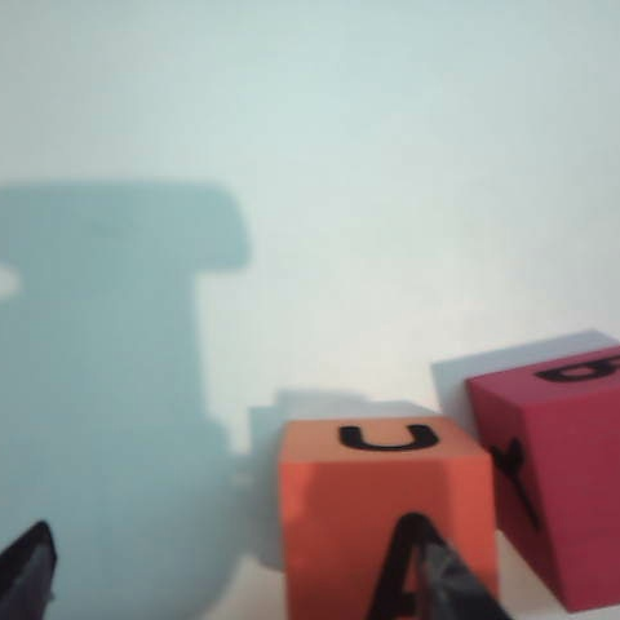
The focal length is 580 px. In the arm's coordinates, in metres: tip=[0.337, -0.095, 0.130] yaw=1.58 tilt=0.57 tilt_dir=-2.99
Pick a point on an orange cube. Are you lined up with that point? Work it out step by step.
Orange cube: at (353, 474)
Going straight down, the gripper lands at: (268, 479)
Gap right in the image ≈ 0.020 m
Gap up in the image ≈ 0.002 m
Image right, in the arm's axes = (cos(yaw), sin(yaw)) = (cos(1.58), sin(1.58)) = (-0.009, 1.000)
Image up, in the arm's axes = (-sin(yaw), cos(yaw)) = (-1.000, -0.009)
Move = gap right × image right + gap up × image up = 0.020 × (-0.009, 1.000) + 0.002 × (-1.000, -0.009) = (-0.002, 0.020) m
Goal = tip + move = (0.337, -0.095) + (-0.002, 0.020) = (0.335, -0.075) m
Distance to move = √((-0.002)² + 0.020²) = 0.02010 m
Lined up (within 0.02 m)? 0.02010 ≥ 0.02, so no
